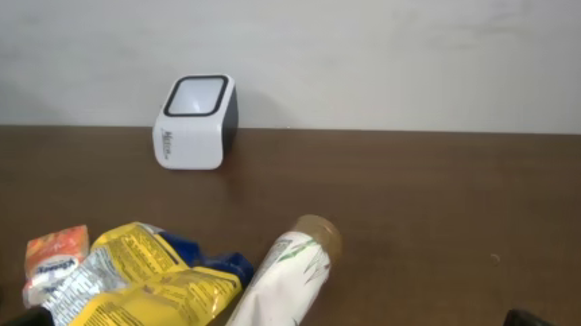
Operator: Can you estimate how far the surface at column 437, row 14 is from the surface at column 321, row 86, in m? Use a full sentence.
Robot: The direct distance between the surface at column 321, row 86 and the surface at column 437, row 14 works out to 0.171 meters.
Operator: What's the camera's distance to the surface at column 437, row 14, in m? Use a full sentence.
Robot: Measured from the camera, the surface at column 437, row 14 is 0.542 meters away.
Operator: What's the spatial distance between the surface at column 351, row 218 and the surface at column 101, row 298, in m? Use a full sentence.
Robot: The real-world distance between the surface at column 351, row 218 and the surface at column 101, row 298 is approximately 0.240 meters.
